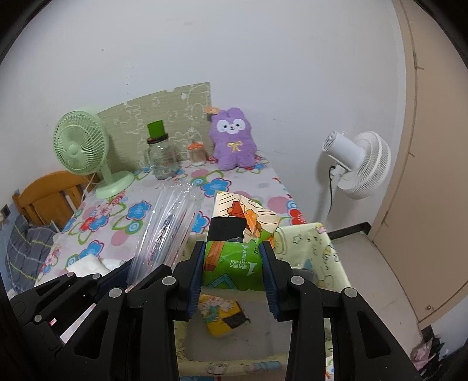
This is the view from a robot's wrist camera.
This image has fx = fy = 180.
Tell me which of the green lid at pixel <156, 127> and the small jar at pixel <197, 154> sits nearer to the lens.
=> Of the green lid at pixel <156, 127> and the small jar at pixel <197, 154>, the one in front from the camera's view is the green lid.
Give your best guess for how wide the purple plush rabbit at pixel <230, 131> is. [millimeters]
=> The purple plush rabbit at pixel <230, 131> measures 121mm across.
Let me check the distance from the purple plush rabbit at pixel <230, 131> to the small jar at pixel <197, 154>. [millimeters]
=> Measured in 3D, the distance from the purple plush rabbit at pixel <230, 131> to the small jar at pixel <197, 154> is 135mm.
